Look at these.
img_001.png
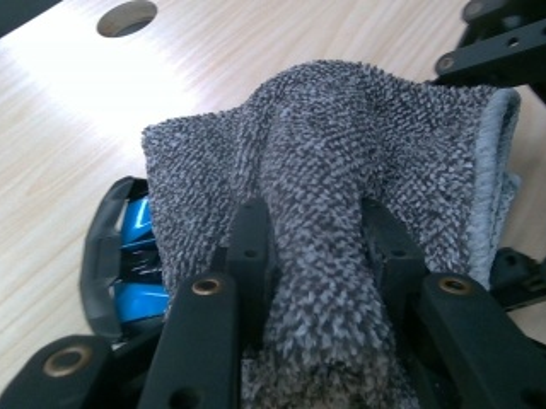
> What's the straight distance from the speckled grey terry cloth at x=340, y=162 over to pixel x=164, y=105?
Approximately 169 mm
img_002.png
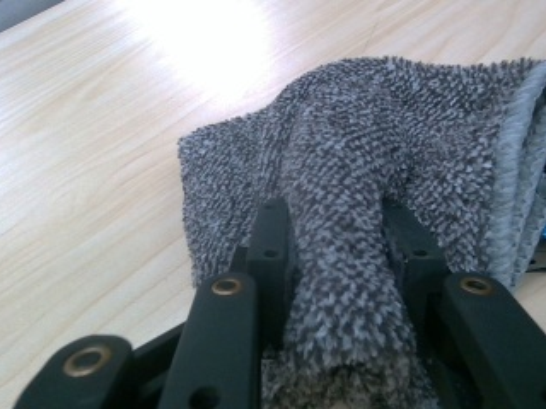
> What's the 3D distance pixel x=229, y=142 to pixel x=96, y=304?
Approximately 90 mm
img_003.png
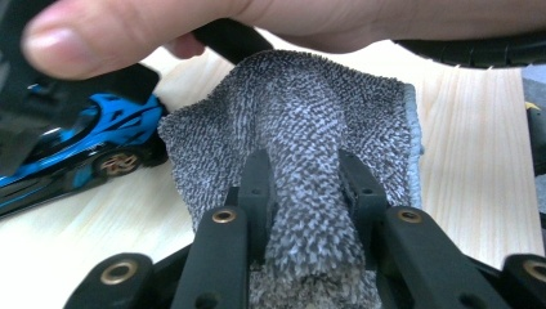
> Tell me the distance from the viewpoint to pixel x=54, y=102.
Approximately 86 mm
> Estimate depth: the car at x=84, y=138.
Approximately 138 mm
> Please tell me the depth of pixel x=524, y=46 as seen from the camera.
Approximately 103 mm
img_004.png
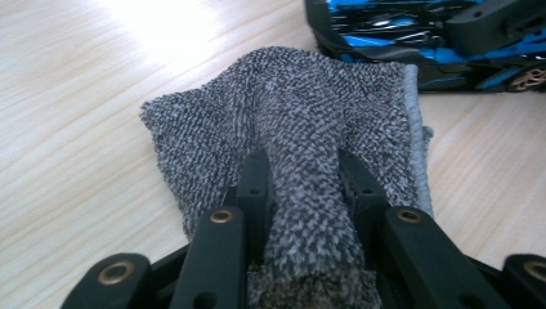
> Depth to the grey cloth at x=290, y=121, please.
Approximately 85 mm
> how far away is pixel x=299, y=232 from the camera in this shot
Approximately 67 mm
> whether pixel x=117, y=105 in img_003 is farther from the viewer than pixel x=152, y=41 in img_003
Yep
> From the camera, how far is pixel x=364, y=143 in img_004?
Approximately 97 mm
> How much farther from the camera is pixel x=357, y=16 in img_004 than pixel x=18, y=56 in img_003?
75 mm
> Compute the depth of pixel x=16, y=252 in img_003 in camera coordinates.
Approximately 131 mm
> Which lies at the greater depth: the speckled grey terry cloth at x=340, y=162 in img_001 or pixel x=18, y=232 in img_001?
Pixel x=18, y=232 in img_001
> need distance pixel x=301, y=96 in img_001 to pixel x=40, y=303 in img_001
Approximately 151 mm
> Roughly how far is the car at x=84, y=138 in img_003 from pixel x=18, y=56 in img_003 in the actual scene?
Approximately 69 mm
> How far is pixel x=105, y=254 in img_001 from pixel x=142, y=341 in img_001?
Approximately 82 mm
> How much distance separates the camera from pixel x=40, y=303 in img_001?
Approximately 169 mm
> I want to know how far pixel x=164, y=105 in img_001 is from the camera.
Approximately 228 mm
